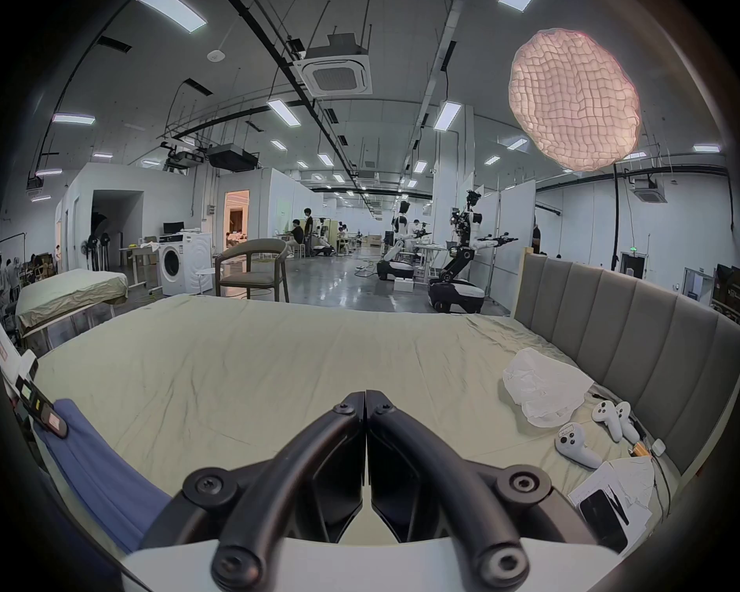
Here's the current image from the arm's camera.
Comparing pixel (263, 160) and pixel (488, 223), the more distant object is pixel (263, 160).
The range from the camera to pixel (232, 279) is 1.61 metres.
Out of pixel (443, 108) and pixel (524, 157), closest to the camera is pixel (443, 108).
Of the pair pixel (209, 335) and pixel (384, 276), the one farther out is pixel (384, 276).
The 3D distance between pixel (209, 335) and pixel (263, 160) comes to 8.27 metres.
